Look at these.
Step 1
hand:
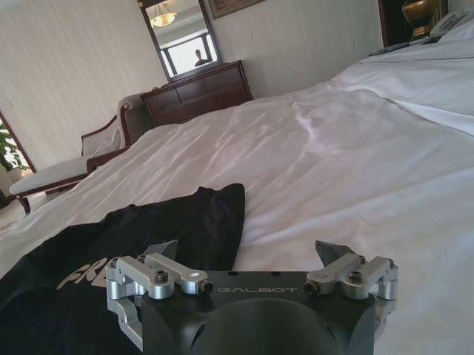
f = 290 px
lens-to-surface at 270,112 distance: 4 feet
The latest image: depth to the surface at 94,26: 11 feet
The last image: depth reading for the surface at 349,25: 11 feet
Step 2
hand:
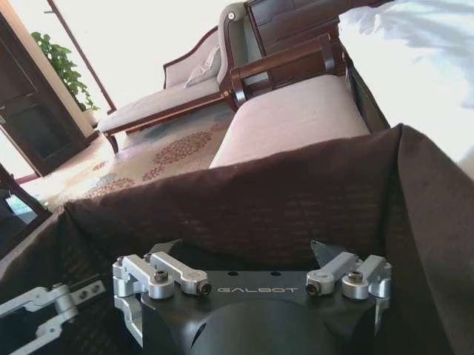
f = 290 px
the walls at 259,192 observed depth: 1 foot
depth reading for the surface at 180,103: 9 feet
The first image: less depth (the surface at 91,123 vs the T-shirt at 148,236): The T-shirt at 148,236
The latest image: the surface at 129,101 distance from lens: 12 feet
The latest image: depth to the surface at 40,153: 12 feet
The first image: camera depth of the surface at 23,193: 11 feet
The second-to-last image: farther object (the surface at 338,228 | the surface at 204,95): The surface at 204,95
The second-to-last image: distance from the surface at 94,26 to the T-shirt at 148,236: 12 feet
